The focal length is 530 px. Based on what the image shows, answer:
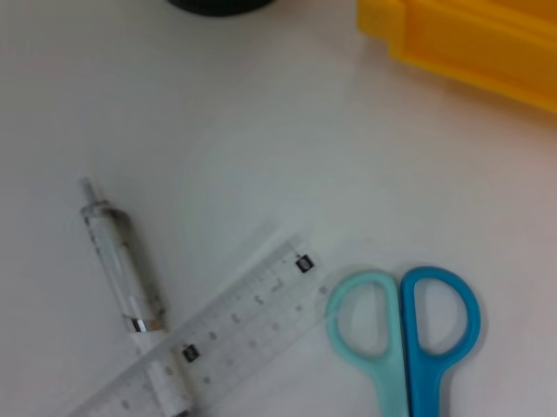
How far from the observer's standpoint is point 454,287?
183mm

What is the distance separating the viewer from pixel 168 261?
198 millimetres

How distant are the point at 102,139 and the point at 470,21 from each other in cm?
14.1

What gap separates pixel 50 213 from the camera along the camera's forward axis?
207 millimetres

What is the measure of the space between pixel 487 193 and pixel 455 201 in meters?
0.01

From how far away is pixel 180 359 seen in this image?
182 millimetres

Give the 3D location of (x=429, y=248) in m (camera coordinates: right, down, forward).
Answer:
(0.052, 0.014, 0.189)

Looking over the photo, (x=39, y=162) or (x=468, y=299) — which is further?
(x=39, y=162)

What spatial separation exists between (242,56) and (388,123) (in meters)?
0.06

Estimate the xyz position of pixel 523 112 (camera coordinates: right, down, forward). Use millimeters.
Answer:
(86, -35, 192)

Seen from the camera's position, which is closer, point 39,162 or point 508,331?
point 508,331

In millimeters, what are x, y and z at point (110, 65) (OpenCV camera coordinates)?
(-70, -58, 214)

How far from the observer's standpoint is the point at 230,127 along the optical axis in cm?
20.4

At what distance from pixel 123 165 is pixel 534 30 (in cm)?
14.8

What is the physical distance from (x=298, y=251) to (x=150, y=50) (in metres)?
0.10

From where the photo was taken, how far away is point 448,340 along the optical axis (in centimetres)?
18.3

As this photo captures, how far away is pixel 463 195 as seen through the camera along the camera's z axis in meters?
0.19

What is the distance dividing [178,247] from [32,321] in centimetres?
6.2

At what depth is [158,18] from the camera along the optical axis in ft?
0.70

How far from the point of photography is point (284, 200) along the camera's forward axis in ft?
0.65
